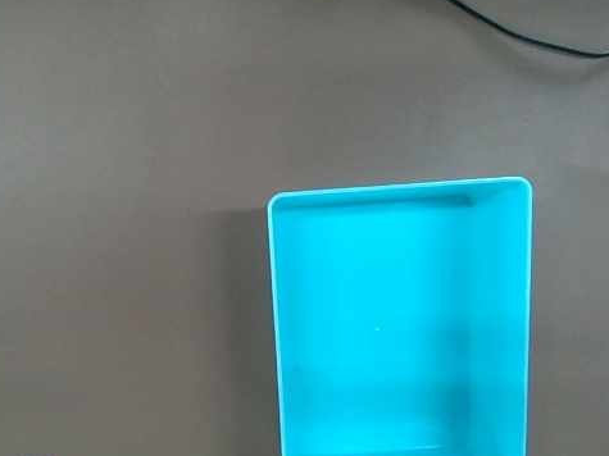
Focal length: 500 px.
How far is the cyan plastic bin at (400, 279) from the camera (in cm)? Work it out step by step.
Real size ≈ 25.7 cm
Edge pixels: (277, 352), (526, 338)
Size in the image = √((526 - 277)² + (352 - 338)²) = 249 px
Depth = focal length · real size / size in the image = 500 · 25.7 / 249 = 51.6 cm
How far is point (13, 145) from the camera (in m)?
0.552
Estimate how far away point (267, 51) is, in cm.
53.4
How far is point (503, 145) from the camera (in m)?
0.544
